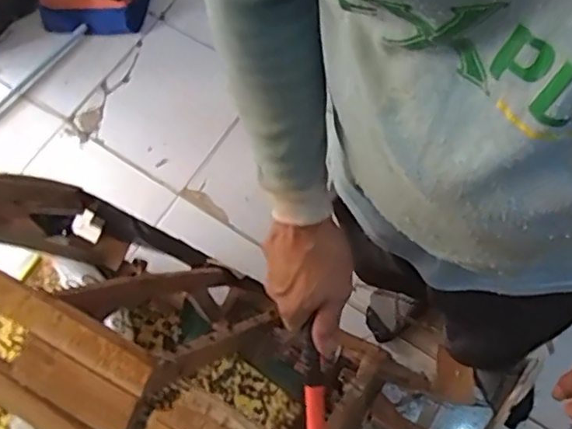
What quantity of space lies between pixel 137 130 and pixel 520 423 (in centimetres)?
113.0

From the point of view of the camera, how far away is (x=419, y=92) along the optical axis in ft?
1.016

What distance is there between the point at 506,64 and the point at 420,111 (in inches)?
2.61

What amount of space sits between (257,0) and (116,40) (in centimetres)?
133.8

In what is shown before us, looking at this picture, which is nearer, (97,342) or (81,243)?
(97,342)

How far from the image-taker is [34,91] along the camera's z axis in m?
1.572

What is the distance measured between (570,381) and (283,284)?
0.310 metres

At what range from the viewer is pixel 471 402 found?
1261mm

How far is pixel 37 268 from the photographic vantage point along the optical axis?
1321 millimetres

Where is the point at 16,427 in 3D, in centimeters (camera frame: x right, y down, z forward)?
(-48.5, 38.2, 115.7)

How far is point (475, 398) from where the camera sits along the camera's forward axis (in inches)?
49.65

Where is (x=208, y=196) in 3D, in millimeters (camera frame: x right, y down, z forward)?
(-188, -51, 1493)

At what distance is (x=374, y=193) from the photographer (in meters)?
0.442

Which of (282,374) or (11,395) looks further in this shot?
(282,374)

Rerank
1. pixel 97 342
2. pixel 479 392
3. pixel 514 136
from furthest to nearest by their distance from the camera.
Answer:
pixel 479 392 → pixel 97 342 → pixel 514 136

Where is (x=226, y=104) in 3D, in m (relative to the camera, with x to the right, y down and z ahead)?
(-0.153, -0.294, 1.552)

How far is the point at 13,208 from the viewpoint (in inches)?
45.96

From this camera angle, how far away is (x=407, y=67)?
308mm

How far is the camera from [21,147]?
5.040ft

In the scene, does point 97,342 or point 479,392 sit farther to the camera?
point 479,392

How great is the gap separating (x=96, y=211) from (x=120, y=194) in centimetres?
29.8

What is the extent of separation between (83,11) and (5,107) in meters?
0.331

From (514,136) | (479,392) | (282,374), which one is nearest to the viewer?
(514,136)
